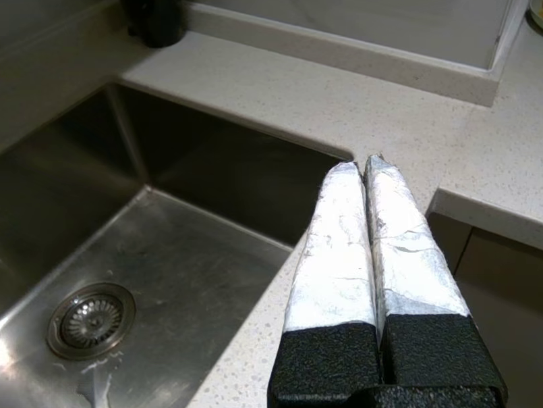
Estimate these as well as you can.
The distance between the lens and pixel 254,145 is 0.590 m.
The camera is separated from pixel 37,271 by 0.673 m.
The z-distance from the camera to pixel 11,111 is 0.610 m.
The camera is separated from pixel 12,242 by 0.625 m.
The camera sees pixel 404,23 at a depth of 0.552 m.
